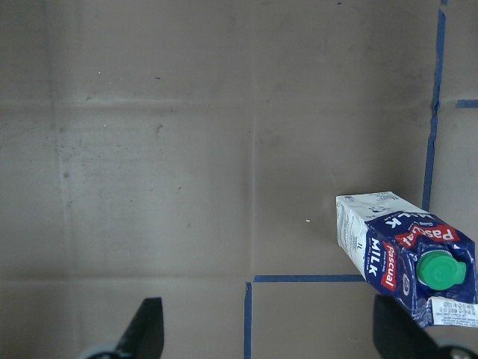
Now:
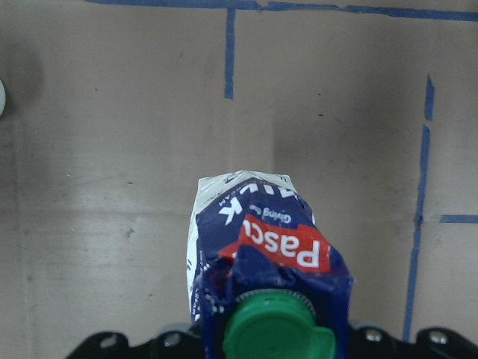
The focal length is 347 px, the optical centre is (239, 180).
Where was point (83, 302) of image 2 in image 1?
[117, 197]
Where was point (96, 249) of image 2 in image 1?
[128, 144]
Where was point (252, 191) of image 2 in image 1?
moved
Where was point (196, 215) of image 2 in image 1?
moved
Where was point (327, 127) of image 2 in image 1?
[345, 15]
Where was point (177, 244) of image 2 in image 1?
[204, 137]
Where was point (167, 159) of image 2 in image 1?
[192, 52]
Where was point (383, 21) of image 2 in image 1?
out of view
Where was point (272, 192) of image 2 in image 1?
moved
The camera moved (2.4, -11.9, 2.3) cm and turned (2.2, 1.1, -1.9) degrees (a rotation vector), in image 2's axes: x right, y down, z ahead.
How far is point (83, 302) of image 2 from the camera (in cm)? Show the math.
Match in image 1: (117, 197)
Lens distortion: small
With the camera's turn undone = (117, 197) rotated by (-2.2, -1.1, 1.9) degrees = (108, 206)
Shift in y = 206 − 302 = -96 px
Pixels from centre = 206 − 180 = 26 px
Depth = (focal length × move down − pixels from centre × move ahead) / shift = (347 × (-11.9) − 26 × 2.3) / (-96) = (-4129.3 − 59.8) / (-96) = -4189.1 / (-96) = 43.6 cm
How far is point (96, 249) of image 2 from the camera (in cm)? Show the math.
Match in image 1: (128, 144)
Lens distortion: small
With the camera's turn undone = (128, 144) rotated by (-2.2, -1.1, 1.9) degrees = (122, 153)
Shift in y = 153 − 249 = -96 px
Pixels from centre = 153 − 180 = -27 px
Depth = (focal length × move down − pixels from centre × move ahead) / shift = (347 × (-11.9) − (-27) × 2.3) / (-96) = (-4129.3 − (-62.1)) / (-96) = -4067.2 / (-96) = 42.4 cm
